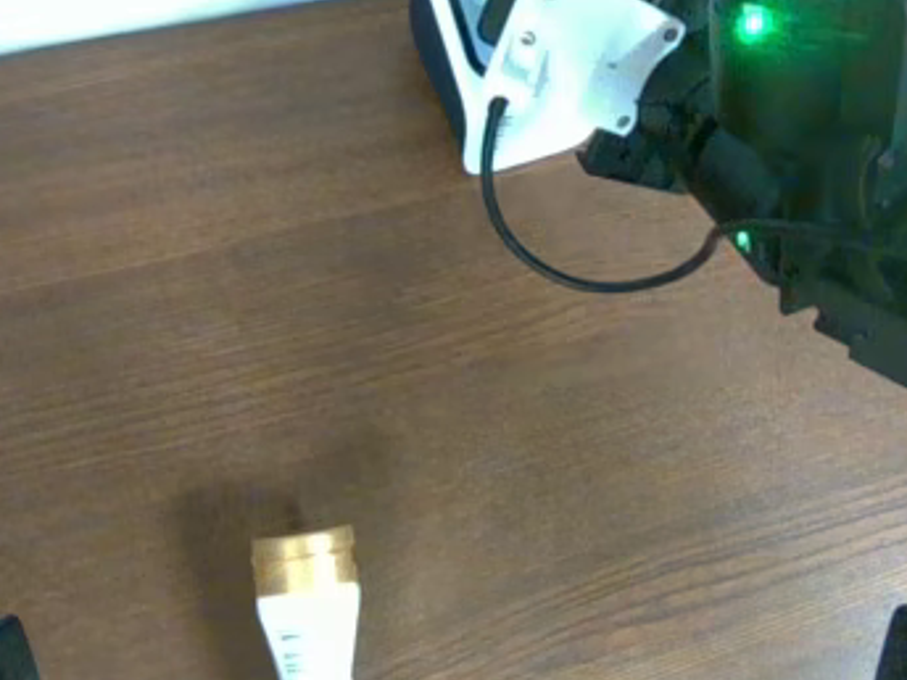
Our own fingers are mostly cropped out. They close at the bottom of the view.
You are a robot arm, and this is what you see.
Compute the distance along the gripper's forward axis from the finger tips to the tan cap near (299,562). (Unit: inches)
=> 9.3 inches
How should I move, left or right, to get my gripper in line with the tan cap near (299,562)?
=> left
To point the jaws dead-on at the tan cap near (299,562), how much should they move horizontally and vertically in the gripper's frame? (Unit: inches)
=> 3.0 inches left, 7.1 inches down
